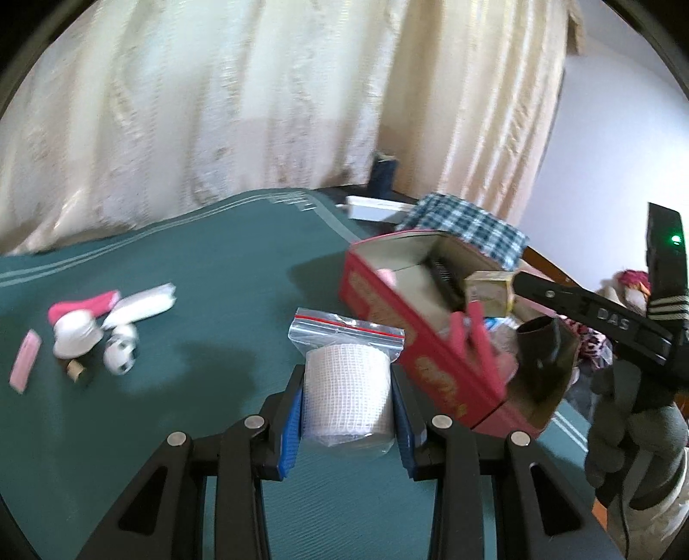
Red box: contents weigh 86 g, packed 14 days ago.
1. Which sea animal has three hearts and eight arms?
An octopus has three hearts and eight arms.
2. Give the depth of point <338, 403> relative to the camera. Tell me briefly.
Approximately 9.4 cm.
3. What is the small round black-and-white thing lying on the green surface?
It looks like a miniature soccer ball.
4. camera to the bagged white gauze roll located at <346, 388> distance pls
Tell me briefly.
Estimated at 9.9 cm.
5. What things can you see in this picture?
There is a bagged white roll held by a gripper, a red box of assorted items, a checked cloth, a small soccer ball, a few other small items, pale curtains and another gripper held by a gloved hand.
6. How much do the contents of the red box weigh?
The contents of the red box weigh 86 g.
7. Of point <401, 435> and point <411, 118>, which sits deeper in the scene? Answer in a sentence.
That's point <411, 118>.
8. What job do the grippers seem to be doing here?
Moving small items with a box
